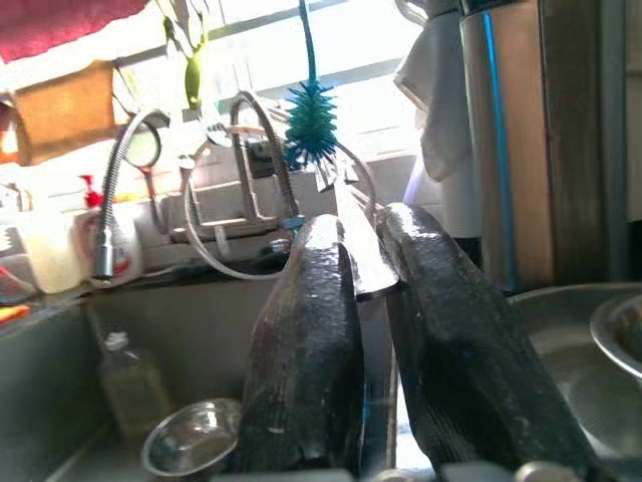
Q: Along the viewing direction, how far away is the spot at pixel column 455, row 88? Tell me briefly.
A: About 0.382 meters.
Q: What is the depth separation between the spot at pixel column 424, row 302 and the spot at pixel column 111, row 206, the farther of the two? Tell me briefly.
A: The gap is 0.375 meters.
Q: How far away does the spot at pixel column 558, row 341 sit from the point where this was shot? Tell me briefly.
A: 0.242 meters from the camera.
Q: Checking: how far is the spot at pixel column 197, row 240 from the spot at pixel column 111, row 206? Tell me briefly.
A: My estimate is 0.157 meters.
